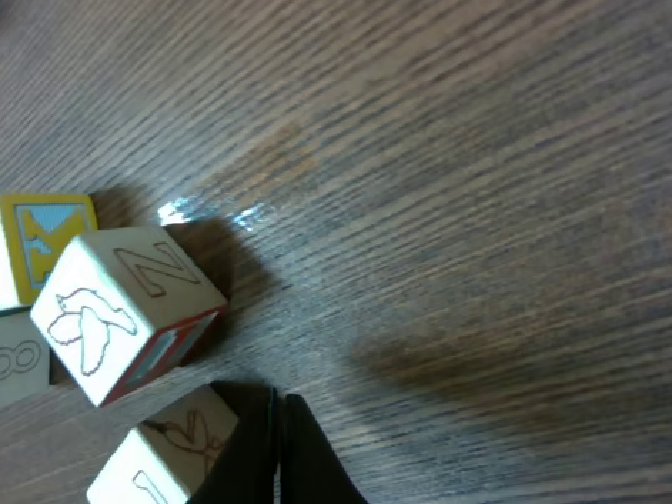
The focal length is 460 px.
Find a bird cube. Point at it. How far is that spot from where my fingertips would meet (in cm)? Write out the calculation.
Where the fingertips would meet: at (277, 416), depth ≈ 9.5 cm
Bird cube: at (7, 233), depth ≈ 11.7 cm
Forward = object depth - fingertip depth = 11.7 - 9.5 = 2.2 cm
Right of the fingertips ≈ -6.8 cm
Down from the fingertips ≈ -3.8 cm
Straight-line distance = sqrt(forward^2 + right^2 + down^2) = sqrt(2.2^2 + (-6.8)^2 + (-3.8)^2) = 8.1 cm
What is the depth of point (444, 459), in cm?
10.1
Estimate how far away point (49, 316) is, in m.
0.111
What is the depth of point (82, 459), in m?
0.159
